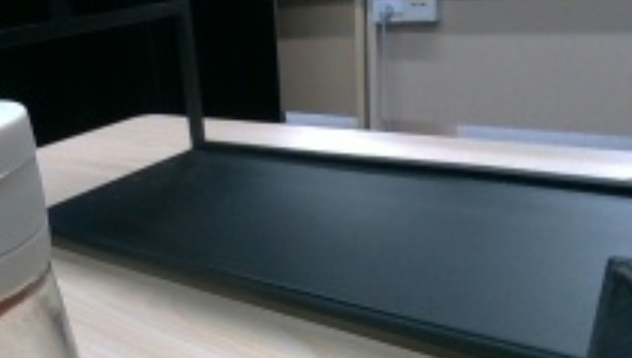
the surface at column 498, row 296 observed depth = 0.30 m
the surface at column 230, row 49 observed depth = 1.57 m
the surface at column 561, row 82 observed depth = 1.68 m
